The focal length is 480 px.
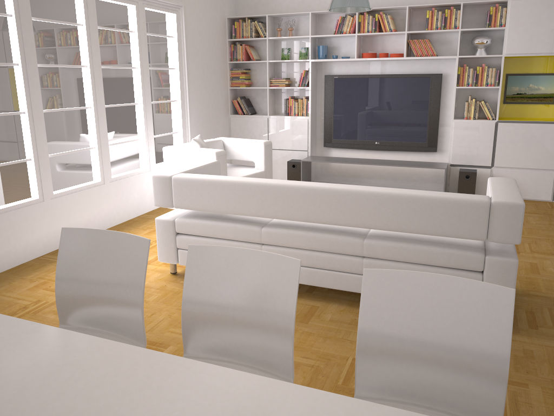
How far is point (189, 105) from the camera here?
21.1 feet

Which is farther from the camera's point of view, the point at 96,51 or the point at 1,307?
the point at 96,51

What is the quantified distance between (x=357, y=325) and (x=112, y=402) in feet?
6.86

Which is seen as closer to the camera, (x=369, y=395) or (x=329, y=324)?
(x=369, y=395)

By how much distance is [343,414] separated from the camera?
4.06 feet

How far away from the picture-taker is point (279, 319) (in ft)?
5.76

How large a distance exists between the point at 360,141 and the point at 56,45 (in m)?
4.27

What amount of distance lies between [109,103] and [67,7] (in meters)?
1.02

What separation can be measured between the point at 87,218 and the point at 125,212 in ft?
1.93

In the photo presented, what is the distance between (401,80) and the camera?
22.1ft

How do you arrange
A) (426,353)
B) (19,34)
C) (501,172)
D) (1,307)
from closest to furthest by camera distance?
(426,353) → (1,307) → (19,34) → (501,172)

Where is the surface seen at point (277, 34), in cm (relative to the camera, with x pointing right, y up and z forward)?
(0, 249, 732)

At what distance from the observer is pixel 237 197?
349cm

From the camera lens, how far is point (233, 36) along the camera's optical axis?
24.0 feet

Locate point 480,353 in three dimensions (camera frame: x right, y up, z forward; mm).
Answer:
(640, -491, 1512)

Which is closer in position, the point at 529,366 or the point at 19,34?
the point at 529,366

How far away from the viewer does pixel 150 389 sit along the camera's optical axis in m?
1.35

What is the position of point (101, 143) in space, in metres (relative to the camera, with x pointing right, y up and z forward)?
(-1.84, 0.57, 5.03)

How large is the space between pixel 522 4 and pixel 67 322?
6.07 metres

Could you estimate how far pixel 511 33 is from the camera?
232 inches

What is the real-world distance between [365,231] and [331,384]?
1.18 meters

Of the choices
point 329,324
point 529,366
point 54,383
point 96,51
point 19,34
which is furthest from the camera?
point 96,51

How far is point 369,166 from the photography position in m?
7.25
